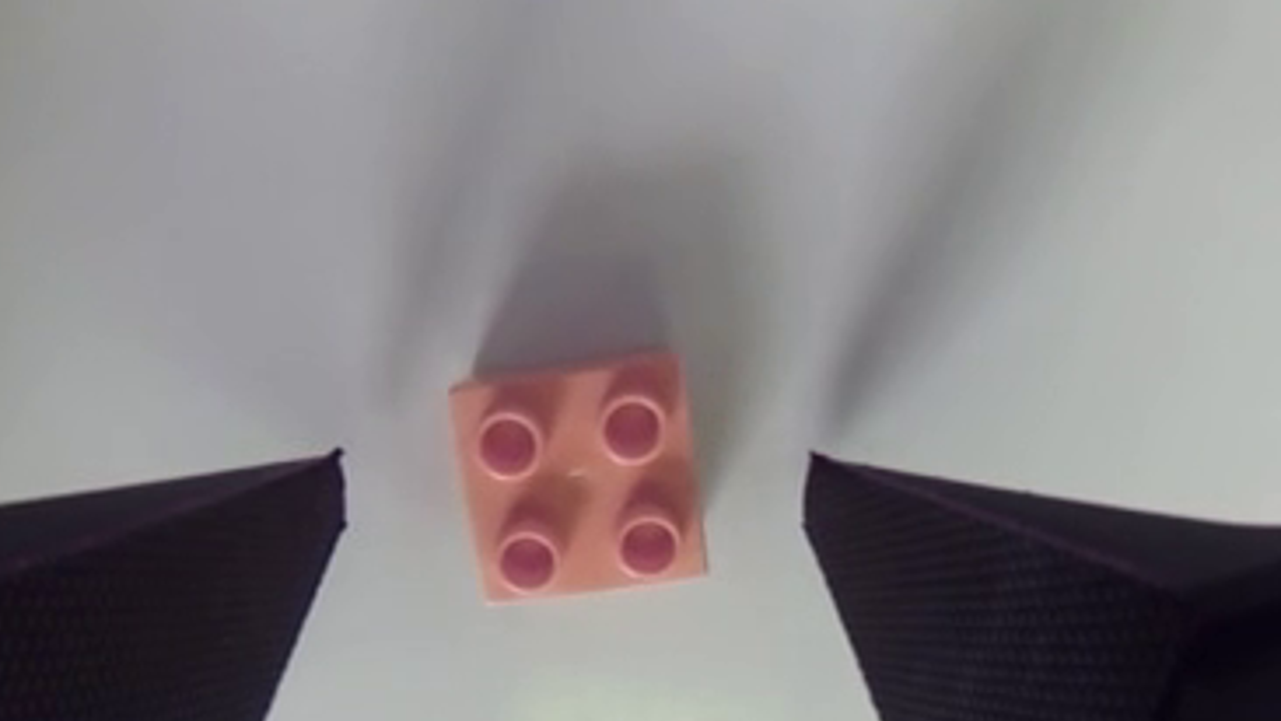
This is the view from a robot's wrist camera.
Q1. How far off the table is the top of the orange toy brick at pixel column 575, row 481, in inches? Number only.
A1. 0.8

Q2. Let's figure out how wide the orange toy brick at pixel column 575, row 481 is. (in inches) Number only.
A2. 1.2

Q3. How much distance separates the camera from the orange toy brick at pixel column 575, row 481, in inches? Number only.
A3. 4.1

